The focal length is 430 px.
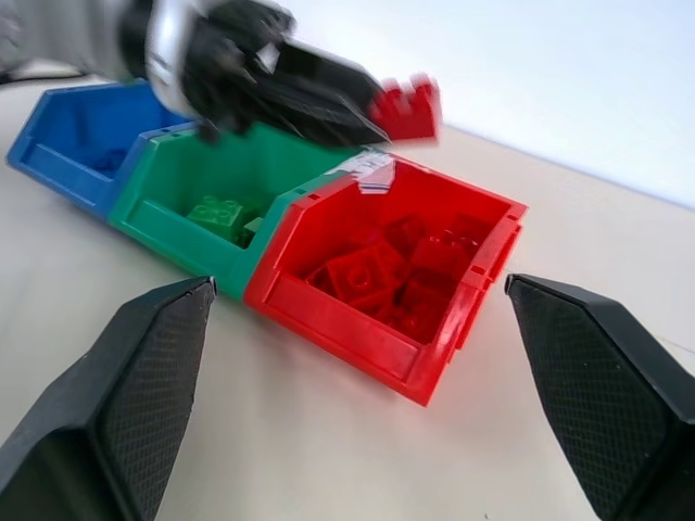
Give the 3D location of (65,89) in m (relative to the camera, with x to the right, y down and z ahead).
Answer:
(-0.217, -0.134, 0.334)

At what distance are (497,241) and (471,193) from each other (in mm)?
76

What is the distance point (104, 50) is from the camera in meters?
0.206

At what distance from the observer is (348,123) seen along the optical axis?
0.198 m

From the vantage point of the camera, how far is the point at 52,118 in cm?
32.9

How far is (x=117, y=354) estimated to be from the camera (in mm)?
64

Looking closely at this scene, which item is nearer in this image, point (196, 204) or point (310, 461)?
point (310, 461)

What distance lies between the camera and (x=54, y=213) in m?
0.340

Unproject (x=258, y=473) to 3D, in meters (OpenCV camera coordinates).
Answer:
(-0.039, 0.101, 0.200)

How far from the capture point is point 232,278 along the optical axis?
0.844ft

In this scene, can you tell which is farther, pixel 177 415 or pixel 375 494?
pixel 375 494

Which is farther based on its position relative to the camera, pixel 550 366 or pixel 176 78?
pixel 176 78

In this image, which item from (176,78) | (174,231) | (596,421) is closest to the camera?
(596,421)

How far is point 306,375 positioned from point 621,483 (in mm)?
196

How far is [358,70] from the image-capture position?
0.212m

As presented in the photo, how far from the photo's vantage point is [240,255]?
257 millimetres

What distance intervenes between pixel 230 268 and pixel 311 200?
0.210ft

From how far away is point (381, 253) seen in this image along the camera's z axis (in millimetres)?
296

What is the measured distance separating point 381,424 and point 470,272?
3.67 inches

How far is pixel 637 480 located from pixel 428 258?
23.4 cm

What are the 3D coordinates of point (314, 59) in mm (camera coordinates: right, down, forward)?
(-13, -99, 211)

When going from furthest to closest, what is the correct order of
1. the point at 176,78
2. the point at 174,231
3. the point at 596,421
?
the point at 174,231
the point at 176,78
the point at 596,421

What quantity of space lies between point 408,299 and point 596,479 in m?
0.205
